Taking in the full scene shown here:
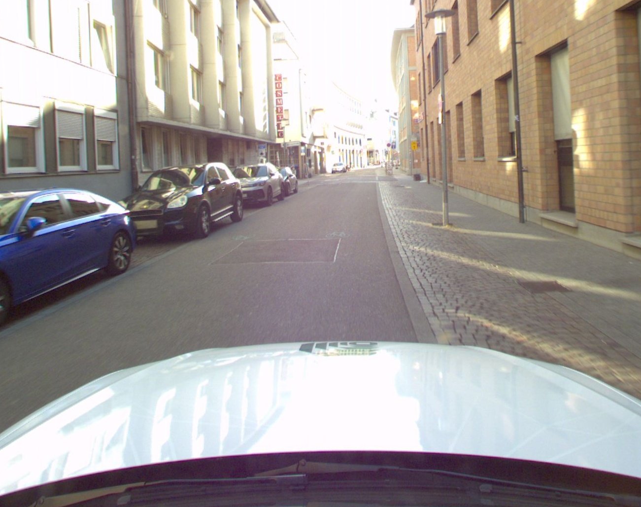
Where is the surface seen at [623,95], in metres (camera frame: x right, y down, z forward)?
(4.34, -2.20, 6.45)

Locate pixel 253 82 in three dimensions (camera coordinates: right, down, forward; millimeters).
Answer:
(-4072, -10179, 27676)

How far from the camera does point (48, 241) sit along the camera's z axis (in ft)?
19.2

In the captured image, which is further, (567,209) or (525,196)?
(525,196)

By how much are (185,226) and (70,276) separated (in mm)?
3999

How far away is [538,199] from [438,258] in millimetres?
3754

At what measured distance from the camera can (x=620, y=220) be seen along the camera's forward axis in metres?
6.90

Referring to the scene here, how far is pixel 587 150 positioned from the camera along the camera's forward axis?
754cm

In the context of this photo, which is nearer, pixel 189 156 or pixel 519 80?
pixel 519 80

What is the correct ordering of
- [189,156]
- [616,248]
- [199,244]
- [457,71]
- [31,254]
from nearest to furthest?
[31,254], [616,248], [199,244], [457,71], [189,156]

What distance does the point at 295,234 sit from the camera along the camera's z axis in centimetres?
1023

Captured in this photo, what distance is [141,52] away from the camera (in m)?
13.9

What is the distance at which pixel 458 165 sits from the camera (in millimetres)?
18384

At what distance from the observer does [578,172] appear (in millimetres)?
7954

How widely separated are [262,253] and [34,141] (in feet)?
19.5

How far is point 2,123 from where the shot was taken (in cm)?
905

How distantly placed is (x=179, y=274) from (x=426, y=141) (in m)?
23.0

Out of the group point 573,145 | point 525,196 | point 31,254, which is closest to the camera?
point 31,254

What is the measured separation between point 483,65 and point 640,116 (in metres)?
7.37

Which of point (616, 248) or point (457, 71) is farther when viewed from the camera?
point (457, 71)

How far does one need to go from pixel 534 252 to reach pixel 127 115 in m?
11.8

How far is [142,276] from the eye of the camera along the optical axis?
7203 millimetres

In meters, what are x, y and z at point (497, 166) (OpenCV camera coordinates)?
(4.81, -2.33, 12.67)
